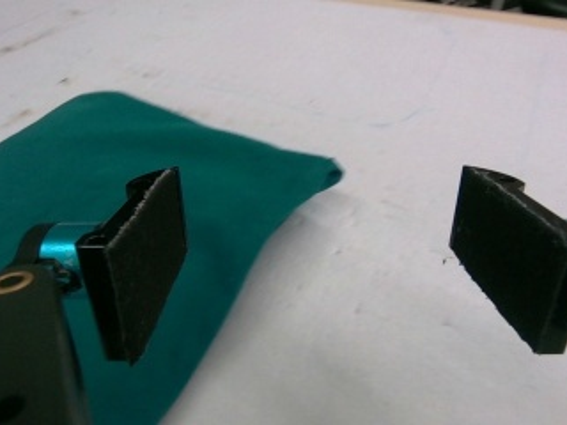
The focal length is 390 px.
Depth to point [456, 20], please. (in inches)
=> 14.4
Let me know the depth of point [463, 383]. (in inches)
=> 5.9
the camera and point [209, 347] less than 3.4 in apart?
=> No
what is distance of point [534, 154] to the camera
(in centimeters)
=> 23.4
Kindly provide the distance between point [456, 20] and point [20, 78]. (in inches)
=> 16.2
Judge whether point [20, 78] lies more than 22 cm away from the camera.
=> Yes
